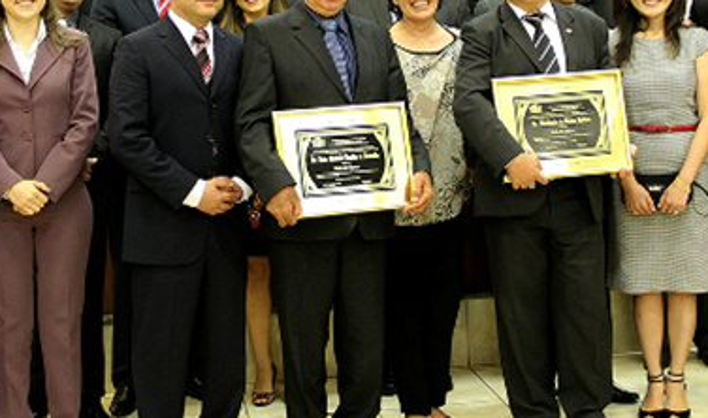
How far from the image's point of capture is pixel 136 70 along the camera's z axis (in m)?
3.63

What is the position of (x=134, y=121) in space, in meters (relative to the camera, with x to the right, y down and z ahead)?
(-0.68, -0.27, 3.61)

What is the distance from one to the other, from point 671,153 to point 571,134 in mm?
472

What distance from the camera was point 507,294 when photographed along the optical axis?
13.2 feet

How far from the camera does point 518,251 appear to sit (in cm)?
397

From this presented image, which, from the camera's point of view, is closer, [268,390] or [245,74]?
[245,74]

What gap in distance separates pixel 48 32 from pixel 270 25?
2.39ft

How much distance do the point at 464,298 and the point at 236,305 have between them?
1.71 meters

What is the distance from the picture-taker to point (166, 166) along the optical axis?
11.7 ft

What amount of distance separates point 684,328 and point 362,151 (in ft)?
4.83

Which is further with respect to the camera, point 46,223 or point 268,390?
point 268,390

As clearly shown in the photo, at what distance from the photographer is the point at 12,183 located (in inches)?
141

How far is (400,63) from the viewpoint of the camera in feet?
13.2

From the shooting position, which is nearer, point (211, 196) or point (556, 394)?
point (211, 196)

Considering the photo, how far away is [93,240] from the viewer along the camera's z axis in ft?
14.6

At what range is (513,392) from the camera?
4.06 meters

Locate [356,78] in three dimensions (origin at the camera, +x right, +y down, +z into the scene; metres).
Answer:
(0.01, -0.43, 3.78)

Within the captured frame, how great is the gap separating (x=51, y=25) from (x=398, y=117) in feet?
3.85

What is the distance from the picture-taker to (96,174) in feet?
14.6

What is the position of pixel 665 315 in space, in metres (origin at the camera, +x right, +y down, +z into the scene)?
(1.26, 0.43, 4.65)

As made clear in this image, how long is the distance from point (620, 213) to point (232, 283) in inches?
57.4
